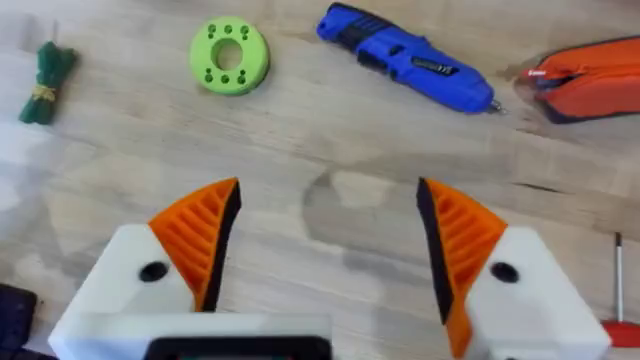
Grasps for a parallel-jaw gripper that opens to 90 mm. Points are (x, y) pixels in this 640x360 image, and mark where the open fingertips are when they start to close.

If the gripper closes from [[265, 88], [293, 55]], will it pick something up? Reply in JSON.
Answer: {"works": false, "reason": "slips"}

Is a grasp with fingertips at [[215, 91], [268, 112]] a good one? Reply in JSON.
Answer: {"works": false, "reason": "finger_hits_object"}

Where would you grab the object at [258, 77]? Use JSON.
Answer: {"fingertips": [[234, 58], [264, 26]]}

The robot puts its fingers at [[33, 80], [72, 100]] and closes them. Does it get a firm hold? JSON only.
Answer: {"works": true}

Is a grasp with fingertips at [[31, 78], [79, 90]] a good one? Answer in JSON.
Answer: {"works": true}

